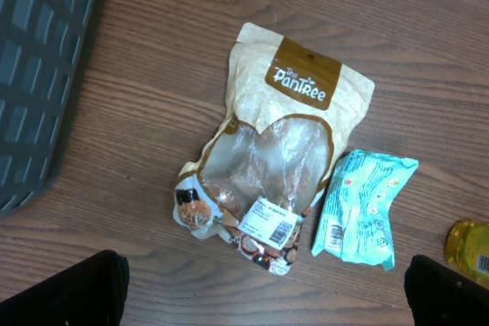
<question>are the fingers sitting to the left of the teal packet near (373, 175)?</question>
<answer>yes</answer>
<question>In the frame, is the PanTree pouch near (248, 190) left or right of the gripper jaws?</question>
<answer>left</answer>
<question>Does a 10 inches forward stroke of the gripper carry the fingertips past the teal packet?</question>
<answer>yes</answer>
